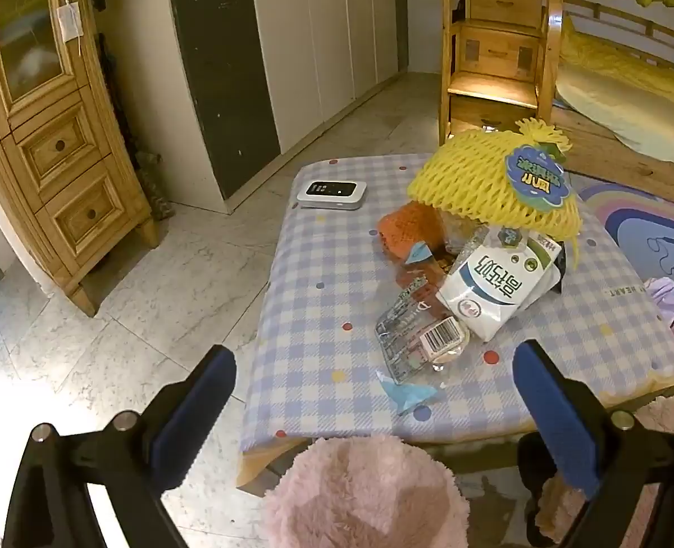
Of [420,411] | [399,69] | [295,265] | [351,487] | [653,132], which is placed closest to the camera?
[351,487]

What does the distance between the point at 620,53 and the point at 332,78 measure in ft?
6.760

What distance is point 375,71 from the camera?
2.033 metres

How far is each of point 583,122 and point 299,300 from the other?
140.9 centimetres

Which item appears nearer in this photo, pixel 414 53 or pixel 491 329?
pixel 491 329

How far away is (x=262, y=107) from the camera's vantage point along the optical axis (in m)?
1.258

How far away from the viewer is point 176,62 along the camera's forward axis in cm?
87.0

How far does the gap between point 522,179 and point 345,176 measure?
0.345 m

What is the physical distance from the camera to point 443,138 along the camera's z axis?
1493mm

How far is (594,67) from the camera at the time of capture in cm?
140.5

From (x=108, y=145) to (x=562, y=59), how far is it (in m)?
2.314

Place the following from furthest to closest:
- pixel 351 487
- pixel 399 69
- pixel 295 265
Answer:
pixel 399 69 → pixel 295 265 → pixel 351 487

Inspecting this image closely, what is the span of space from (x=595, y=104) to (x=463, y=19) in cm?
97.6

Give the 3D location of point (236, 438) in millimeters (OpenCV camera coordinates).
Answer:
(-233, 370, 695)

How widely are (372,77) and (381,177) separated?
1.882m

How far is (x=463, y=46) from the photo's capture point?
1.385 metres

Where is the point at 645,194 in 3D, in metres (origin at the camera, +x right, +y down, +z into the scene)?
(1.397, -0.346, 1.075)

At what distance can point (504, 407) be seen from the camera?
258 mm

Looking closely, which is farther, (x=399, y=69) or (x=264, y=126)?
(x=399, y=69)

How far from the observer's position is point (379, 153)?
1514mm

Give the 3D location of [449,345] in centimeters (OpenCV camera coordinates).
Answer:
(8.8, 5.8, 26.1)

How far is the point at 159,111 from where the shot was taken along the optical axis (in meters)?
1.049
